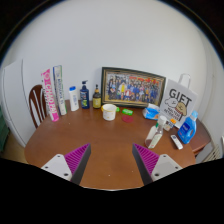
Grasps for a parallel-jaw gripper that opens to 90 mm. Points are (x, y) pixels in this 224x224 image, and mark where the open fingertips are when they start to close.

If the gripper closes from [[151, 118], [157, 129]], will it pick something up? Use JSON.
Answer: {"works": false, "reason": "misses"}

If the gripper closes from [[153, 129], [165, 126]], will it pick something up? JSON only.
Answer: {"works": false, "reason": "slips"}

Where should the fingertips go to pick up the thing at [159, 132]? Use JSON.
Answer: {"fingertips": [[155, 120], [165, 126]]}

